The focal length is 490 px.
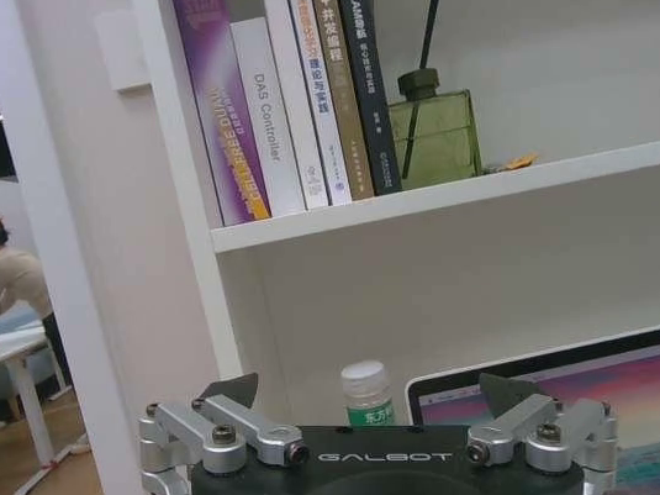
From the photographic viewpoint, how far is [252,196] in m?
0.429

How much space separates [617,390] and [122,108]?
602 mm

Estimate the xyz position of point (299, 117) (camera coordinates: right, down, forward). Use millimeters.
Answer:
(-26, -110, 421)

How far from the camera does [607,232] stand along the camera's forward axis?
628 mm

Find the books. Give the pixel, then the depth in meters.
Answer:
(288, 93), 0.420 meters

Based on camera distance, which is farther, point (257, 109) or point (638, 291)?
point (638, 291)

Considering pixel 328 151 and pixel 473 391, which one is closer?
pixel 473 391

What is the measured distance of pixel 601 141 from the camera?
24.50 inches

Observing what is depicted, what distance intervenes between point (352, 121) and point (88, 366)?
0.452 meters

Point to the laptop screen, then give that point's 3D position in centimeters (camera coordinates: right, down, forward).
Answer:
(639, 427), at (22.7, 13.2, 34.0)

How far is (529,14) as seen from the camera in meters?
0.608

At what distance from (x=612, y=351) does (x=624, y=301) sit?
36.0 cm

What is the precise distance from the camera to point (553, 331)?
63.3 centimetres

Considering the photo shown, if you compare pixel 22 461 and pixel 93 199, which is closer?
pixel 93 199

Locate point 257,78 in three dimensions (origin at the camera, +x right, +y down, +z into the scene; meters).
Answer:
(-0.062, -0.144, 0.422)

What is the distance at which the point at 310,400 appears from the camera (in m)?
0.626

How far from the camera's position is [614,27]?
61.3 cm

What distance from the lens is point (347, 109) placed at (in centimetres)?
42.1

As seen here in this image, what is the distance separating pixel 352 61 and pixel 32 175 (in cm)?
42.3
